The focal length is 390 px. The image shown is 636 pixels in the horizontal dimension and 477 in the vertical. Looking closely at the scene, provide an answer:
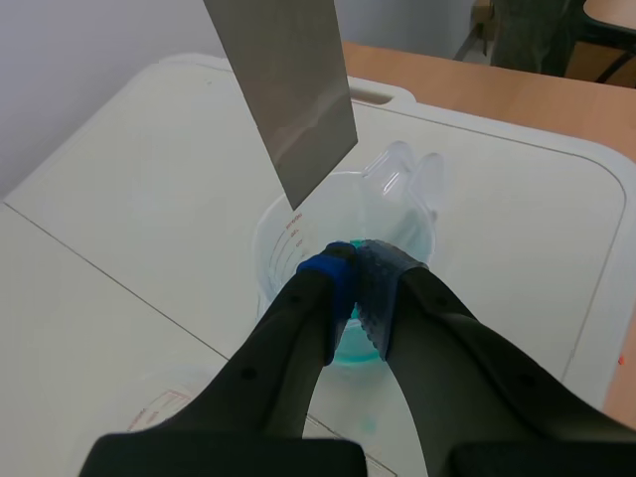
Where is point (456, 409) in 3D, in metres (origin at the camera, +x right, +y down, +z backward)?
(0.027, 0.033, -0.078)

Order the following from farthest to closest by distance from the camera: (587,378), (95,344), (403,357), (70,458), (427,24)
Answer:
(427,24) → (95,344) → (70,458) → (587,378) → (403,357)

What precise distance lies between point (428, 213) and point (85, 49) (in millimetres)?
502

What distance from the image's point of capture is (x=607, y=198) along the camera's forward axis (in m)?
0.27

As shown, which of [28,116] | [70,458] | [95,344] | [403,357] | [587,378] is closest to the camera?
[403,357]

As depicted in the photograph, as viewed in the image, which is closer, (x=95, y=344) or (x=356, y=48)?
(x=95, y=344)

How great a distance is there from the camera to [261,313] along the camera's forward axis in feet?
0.95

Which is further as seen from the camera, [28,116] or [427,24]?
[427,24]

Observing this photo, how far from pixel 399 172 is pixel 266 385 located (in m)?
0.19

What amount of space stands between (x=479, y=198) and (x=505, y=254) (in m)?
0.05

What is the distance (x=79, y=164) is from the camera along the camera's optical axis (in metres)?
0.44

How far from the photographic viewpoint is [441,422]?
0.08m

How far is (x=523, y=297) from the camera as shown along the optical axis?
24.8cm

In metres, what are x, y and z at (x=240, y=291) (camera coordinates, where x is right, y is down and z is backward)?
(-0.063, 0.035, -0.304)

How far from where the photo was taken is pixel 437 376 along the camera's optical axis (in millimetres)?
86

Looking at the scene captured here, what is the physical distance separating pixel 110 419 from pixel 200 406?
26.8 centimetres

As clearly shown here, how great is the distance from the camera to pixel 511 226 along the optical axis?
10.83 inches

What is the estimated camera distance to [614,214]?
260 millimetres

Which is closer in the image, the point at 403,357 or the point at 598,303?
the point at 403,357

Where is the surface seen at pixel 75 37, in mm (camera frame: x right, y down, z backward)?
(-314, -267, -493)

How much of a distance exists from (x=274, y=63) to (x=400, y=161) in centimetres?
13.1

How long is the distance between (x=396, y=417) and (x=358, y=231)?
0.12 meters

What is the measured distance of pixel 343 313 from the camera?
0.12 meters
